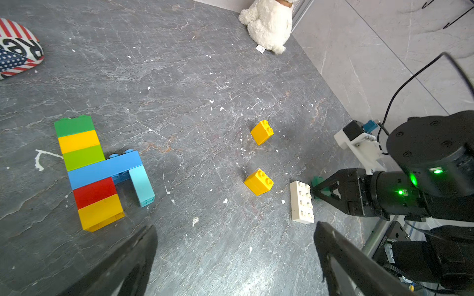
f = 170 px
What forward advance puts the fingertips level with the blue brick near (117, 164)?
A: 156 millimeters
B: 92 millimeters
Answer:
B: 92 millimeters
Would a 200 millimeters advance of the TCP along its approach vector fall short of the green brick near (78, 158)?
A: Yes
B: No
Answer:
B: No
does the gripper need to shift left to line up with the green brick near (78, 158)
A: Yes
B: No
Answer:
A: Yes
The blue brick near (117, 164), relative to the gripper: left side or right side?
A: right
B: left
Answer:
B: left
